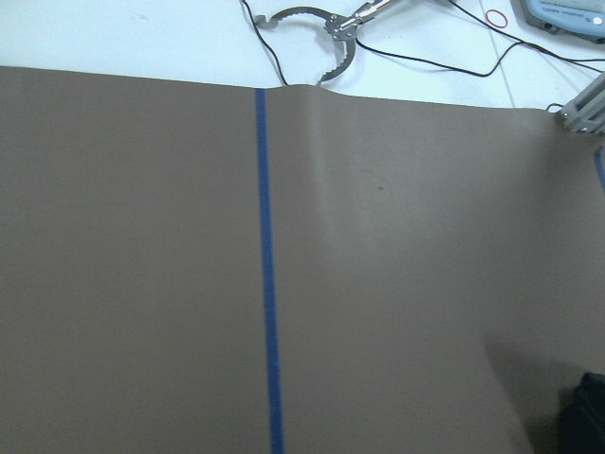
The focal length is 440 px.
### Where along the depth axis is the spot at pixel (527, 271), counting from the camera (meters)?
0.437

### how much further back is the spot at pixel (108, 19) compared to the spot at pixel (550, 364)
I need it in meters.
0.199

### distance camera the spot at pixel (348, 232)
I need it in meters.
0.421

### Give me the range from the camera to the spot at pixel (441, 386). I need it in meters.
0.376

### Distance from camera to the spot at pixel (378, 310): does it exceed 0.21 m? Write 1 for yes and 0 for no.
1

